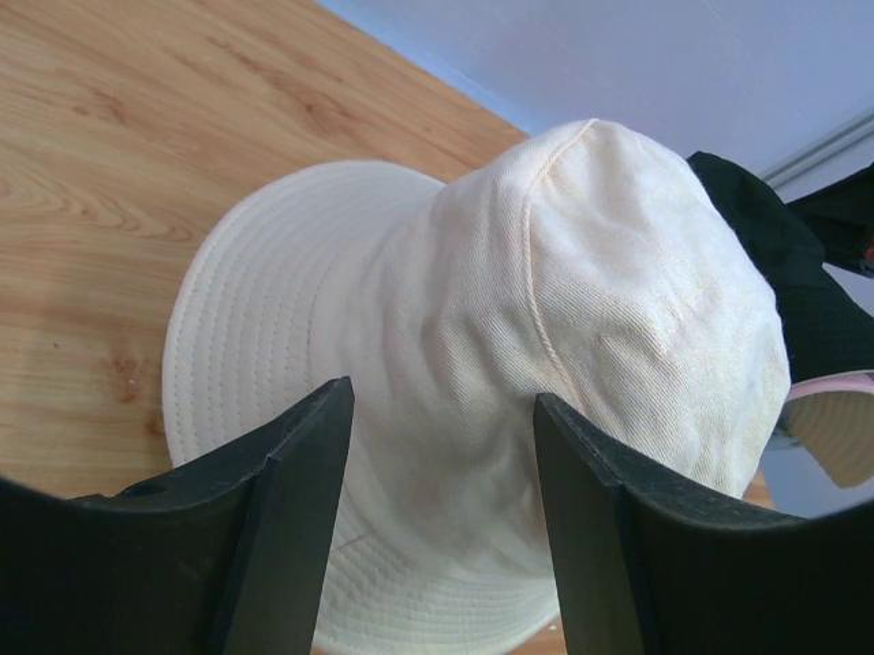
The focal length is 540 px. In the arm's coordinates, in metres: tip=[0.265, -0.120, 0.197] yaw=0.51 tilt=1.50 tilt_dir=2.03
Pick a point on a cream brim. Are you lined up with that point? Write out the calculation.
Cream brim: at (238, 337)
Going straight down, the gripper lands at: (394, 426)
Error right in the image ~ -0.042 m
Error up in the image ~ 0.041 m
Image right, in the arm's axes = (cos(yaw), sin(yaw)) = (cos(0.51), sin(0.51)) = (0.873, 0.488)
Image up, in the arm's axes = (-sin(yaw), cos(yaw)) = (-0.488, 0.873)
Move = error right * image right + error up * image up = -0.042 * (0.873, 0.488) + 0.041 * (-0.488, 0.873) = (-0.057, 0.015) m
New position = tip + move = (0.265, -0.120) + (-0.057, 0.015) = (0.208, -0.105) m
Length of the move = sqrt((-0.057)**2 + 0.015**2) = 0.059 m
Lined up (within 0.02 m)? 0.059 >= 0.02, so no
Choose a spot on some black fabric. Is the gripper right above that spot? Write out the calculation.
Black fabric: at (839, 212)
Going straight down, the gripper lands at: (394, 426)
Error right in the image ~ 0.283 m
Error up in the image ~ 0.213 m
Image right, in the arm's axes = (cos(yaw), sin(yaw)) = (cos(0.51), sin(0.51)) = (0.873, 0.488)
Image up, in the arm's axes = (-sin(yaw), cos(yaw)) = (-0.488, 0.873)
Move = error right * image right + error up * image up = 0.283 * (0.873, 0.488) + 0.213 * (-0.488, 0.873) = (0.143, 0.324) m
New position = tip + move = (0.265, -0.120) + (0.143, 0.324) = (0.408, 0.204) m
Length of the move = sqrt(0.143**2 + 0.324**2) = 0.354 m
Lined up (within 0.02 m)? 0.354 >= 0.02, so no
